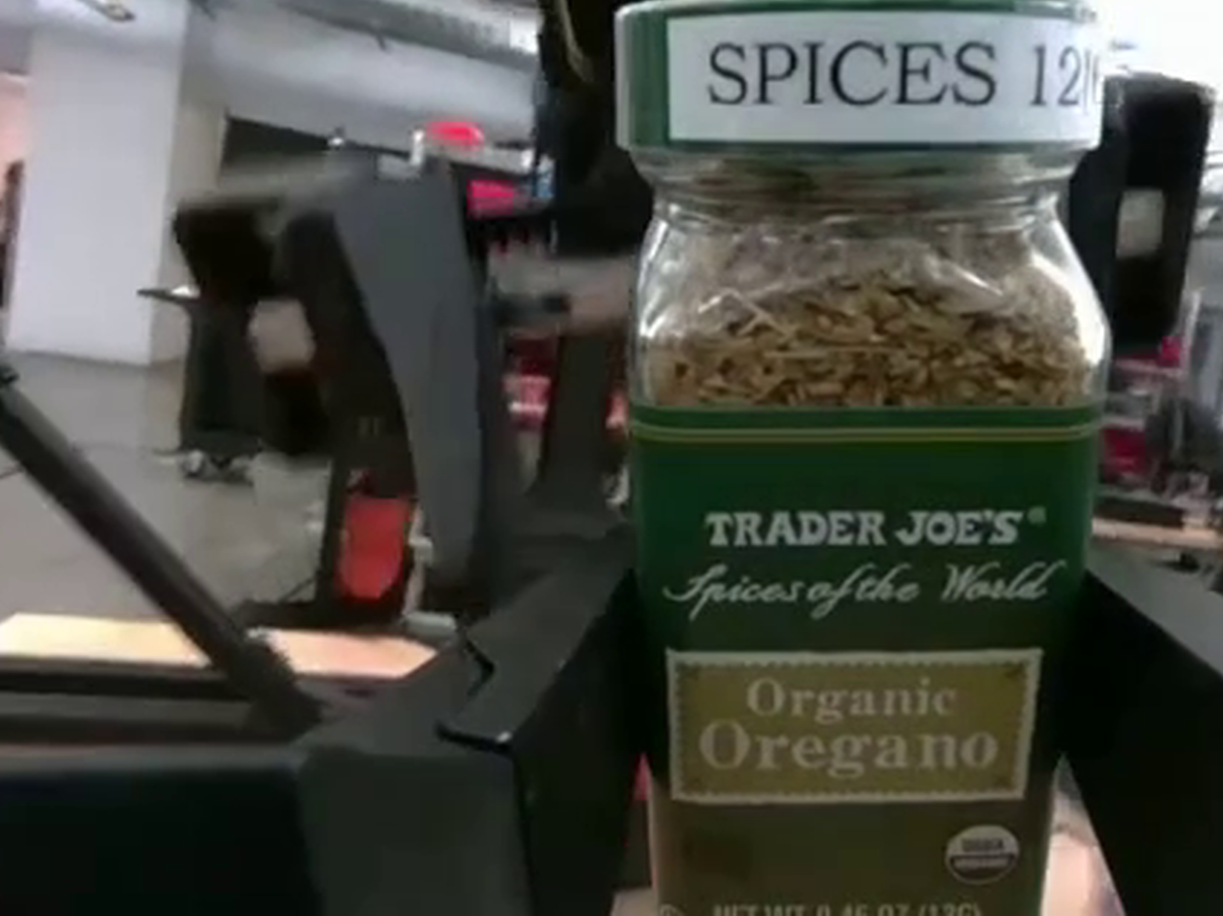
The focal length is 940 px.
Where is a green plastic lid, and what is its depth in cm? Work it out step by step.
Position in the image: (862, 76)
Edge pixels: (618, 68), (1102, 68)
Span in the image = 1102 − 618 = 484 px
Real span ≈ 4.1 cm
Distance = focal length × real span ÷ span in the image = 940 × 4.1 ÷ 484 = 8.0 cm
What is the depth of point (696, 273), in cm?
8.2
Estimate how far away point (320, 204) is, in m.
0.144
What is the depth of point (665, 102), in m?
0.077
